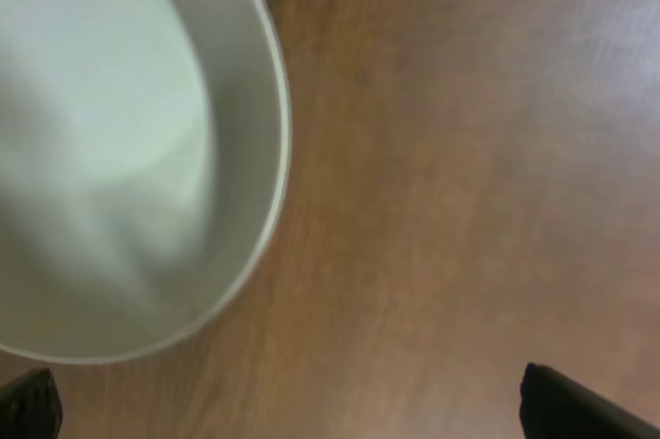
> In the gripper's frame, what is the left/right and up/down move toward the white bowl at pixel x=61, y=101?
[1] 10.3 cm to the right, then 3.5 cm up
[2] 10.3 cm to the left, then 3.5 cm up
[3] 10.3 cm to the right, then 3.5 cm down
[4] 10.3 cm to the left, then 3.5 cm down
2
> How far in front of the end effector tip, along its axis, is the white bowl at pixel x=61, y=101?
[1] 14.7 cm
[2] 30.4 cm
1
